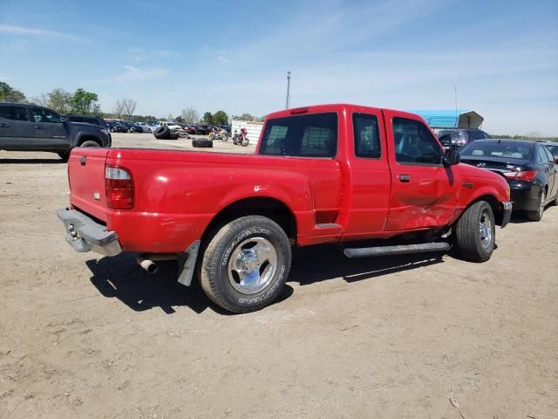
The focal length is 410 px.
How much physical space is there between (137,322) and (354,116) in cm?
290

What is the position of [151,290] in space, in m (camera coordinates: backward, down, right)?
(-4.06, 0.79, -1.26)

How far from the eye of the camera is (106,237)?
9.94 ft

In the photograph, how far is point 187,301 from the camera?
152 inches

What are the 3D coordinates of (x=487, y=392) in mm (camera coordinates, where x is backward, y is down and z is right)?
(-2695, 1191, 1362)

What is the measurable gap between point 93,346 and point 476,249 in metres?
4.71

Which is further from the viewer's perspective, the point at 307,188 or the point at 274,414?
the point at 307,188

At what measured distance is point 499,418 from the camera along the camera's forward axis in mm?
2447

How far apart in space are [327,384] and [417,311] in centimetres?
161

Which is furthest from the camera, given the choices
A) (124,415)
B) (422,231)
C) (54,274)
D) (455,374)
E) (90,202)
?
(422,231)

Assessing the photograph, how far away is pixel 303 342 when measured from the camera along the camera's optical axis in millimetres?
3199

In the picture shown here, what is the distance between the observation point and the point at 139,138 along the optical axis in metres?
37.2

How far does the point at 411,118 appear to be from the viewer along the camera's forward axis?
16.1ft

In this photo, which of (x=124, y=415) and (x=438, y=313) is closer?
(x=124, y=415)

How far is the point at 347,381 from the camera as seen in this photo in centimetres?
273

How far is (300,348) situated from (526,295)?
9.47ft

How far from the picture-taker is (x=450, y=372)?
9.54 ft

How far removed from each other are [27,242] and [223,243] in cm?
331

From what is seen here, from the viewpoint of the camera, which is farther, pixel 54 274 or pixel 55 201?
pixel 55 201

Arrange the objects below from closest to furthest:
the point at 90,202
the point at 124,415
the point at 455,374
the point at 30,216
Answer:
the point at 124,415 → the point at 455,374 → the point at 90,202 → the point at 30,216

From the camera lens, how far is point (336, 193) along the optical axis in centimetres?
412

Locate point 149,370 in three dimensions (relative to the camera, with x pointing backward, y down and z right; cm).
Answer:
(-274, 107, -86)

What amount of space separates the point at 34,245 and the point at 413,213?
4624 mm
